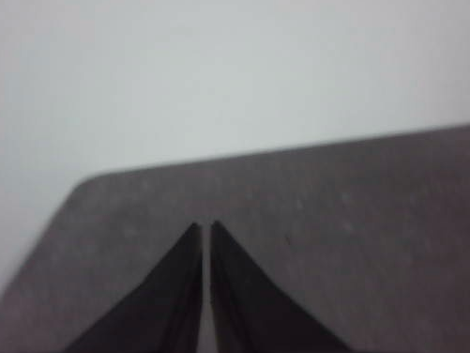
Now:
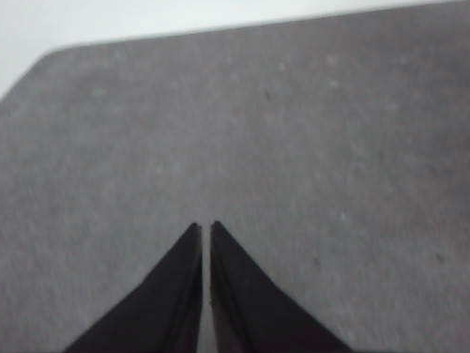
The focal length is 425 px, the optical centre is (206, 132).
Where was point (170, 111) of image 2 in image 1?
hidden
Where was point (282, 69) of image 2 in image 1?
[300, 205]
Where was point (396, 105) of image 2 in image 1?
[409, 255]
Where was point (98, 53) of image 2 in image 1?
[127, 181]
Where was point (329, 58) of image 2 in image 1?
[343, 194]
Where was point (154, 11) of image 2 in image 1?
[178, 141]
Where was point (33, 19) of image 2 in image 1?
[69, 151]
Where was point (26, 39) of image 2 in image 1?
[62, 169]
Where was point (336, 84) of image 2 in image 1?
[351, 226]
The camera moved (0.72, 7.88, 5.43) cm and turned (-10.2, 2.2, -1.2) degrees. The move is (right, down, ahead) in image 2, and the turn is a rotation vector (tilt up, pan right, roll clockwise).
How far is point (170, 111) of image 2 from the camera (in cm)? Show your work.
Match in image 1: hidden, so can't triangulate
Depth ≈ 47.7 cm
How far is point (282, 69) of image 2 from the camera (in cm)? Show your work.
Match in image 1: (300, 205)
Lens distortion: small
Corrected for the turn = (300, 205) rotated by (10.2, -2.2, 1.2) degrees = (281, 130)
Disparity in y = 130 - 69 = 61 px
Pixels from centre = 130 - 132 = -2 px
Depth = (focal length * move down - pixels from centre * move ahead) / disparity = (425 * 7.88 - (-2) * 5.43) / 61 = (3349 - (-10.86)) / 61 = 3359.86 / 61 = 55.1 cm
